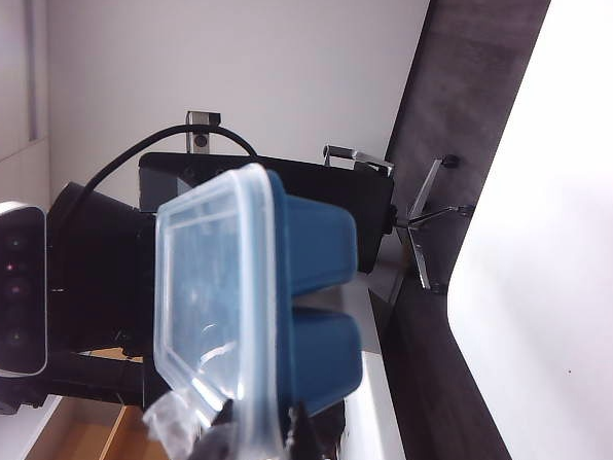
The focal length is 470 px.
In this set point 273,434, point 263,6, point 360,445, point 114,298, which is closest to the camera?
point 273,434

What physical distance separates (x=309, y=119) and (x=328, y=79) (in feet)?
1.02

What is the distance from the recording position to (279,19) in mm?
3162

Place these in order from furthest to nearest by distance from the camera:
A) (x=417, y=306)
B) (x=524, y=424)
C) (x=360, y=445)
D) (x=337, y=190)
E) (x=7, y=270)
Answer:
(x=417, y=306)
(x=337, y=190)
(x=360, y=445)
(x=524, y=424)
(x=7, y=270)

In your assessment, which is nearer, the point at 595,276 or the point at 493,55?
the point at 595,276

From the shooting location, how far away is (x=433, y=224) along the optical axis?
99.00 inches

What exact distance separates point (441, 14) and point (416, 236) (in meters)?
1.58

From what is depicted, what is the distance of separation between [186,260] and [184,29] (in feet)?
10.96

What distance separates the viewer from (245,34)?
3.19 metres

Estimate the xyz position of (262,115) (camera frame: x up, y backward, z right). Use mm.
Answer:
(831, -3398, -318)

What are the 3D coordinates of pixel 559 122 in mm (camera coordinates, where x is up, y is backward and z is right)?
(83, -364, 195)

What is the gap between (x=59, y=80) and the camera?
3.27 m

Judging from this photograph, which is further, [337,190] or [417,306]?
[417,306]

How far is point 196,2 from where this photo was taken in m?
3.10

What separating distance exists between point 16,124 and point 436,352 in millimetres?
3053

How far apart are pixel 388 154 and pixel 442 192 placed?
45.74 inches

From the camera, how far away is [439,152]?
2.64 m

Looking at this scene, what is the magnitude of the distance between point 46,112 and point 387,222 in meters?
2.68

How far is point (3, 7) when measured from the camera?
282.3cm

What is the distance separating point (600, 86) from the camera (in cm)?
32.3

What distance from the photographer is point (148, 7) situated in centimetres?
310.6

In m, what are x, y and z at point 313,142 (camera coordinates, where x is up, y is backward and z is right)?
(0.654, -3.491, 0.050)

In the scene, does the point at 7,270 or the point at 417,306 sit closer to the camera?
the point at 7,270
